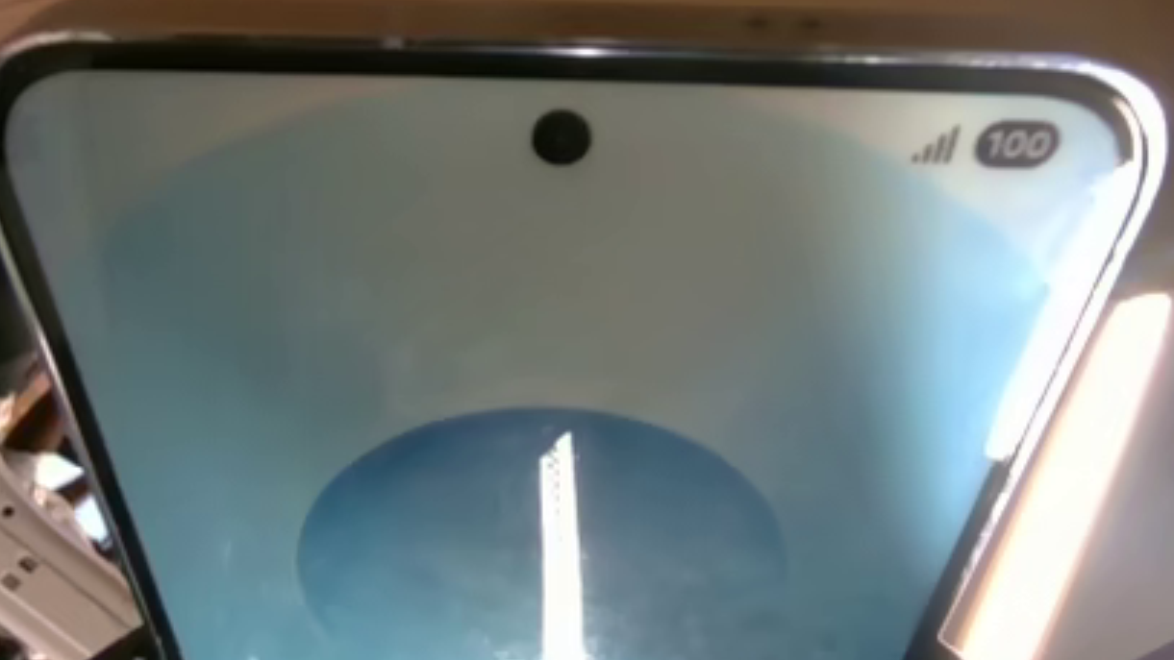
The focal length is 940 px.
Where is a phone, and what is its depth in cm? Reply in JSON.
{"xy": [566, 330], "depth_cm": 6.5}
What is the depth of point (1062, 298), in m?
0.06
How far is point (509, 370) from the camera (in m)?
0.07
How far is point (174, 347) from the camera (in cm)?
6.6
